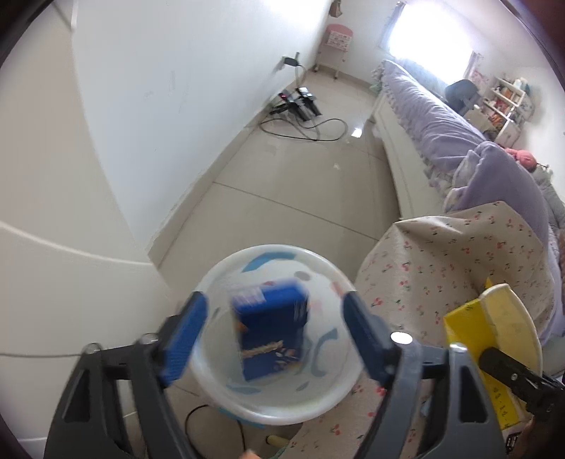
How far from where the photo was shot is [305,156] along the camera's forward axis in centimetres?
94.1

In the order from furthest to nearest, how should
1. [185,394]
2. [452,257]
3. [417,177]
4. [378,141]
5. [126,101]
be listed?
[378,141]
[417,177]
[185,394]
[452,257]
[126,101]

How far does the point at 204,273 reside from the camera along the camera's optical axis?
554 mm

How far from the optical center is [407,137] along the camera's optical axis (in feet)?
2.67

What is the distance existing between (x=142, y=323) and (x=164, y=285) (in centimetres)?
9.7

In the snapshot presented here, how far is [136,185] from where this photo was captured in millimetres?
349

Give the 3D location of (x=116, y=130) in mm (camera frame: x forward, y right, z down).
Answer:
(238, -248, -167)

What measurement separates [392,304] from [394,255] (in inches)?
2.99

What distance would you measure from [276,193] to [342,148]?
1.847 ft

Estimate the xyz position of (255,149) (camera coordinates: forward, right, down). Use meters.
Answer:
(0.891, -0.089, -0.385)

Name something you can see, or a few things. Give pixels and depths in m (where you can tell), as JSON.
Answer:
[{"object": "cherry-print cloth", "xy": [459, 265], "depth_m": 0.285}, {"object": "blue box", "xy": [270, 330]}, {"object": "white bin", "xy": [279, 406], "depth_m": 0.175}]

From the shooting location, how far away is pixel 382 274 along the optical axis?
27.3cm

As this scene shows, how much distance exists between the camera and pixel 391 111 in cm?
104.8

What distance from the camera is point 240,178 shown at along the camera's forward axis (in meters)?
0.77

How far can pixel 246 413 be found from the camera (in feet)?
0.49

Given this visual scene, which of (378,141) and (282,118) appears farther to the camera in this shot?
(378,141)

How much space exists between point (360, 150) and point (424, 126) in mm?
546

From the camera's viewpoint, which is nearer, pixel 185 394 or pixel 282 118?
pixel 185 394
